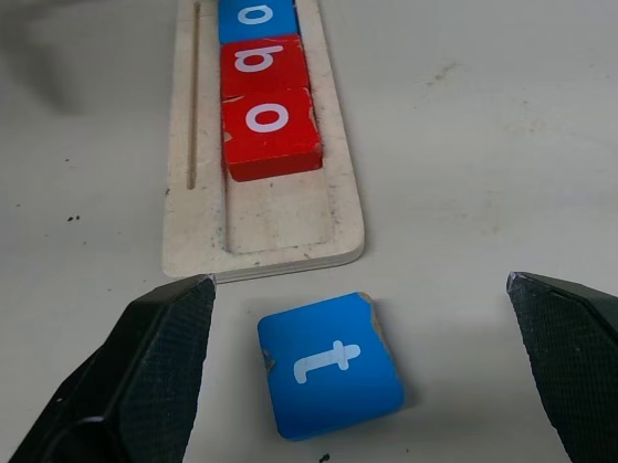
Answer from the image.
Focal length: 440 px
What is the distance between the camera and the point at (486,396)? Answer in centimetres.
Along the camera's viewing axis, the point at (486,396) is 10.5 cm out.
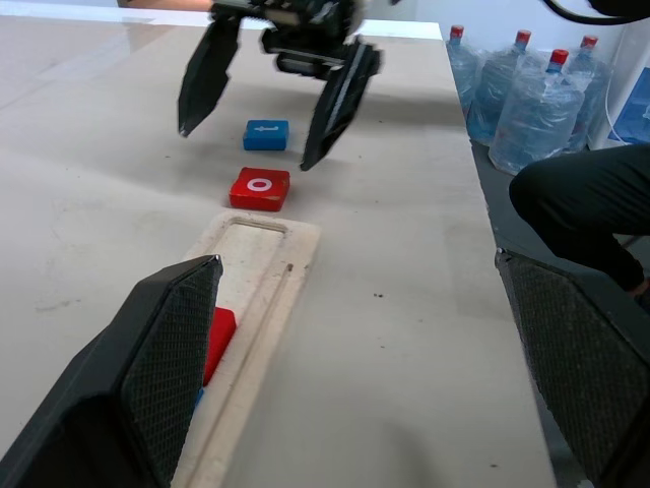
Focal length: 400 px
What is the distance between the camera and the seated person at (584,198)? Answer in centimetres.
Along the camera's viewing axis, the seated person at (584,198) is 69.3 cm out.
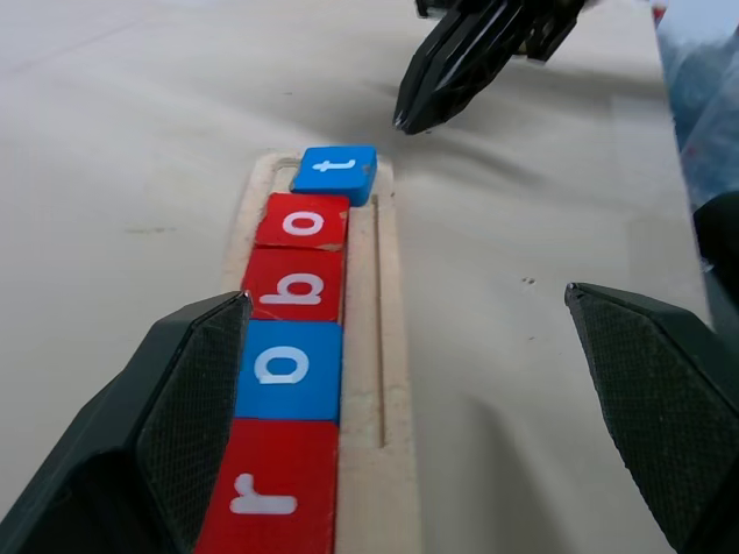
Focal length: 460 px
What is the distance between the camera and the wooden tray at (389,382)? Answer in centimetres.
Along the camera's viewing axis, the wooden tray at (389,382) is 13.2 cm out.
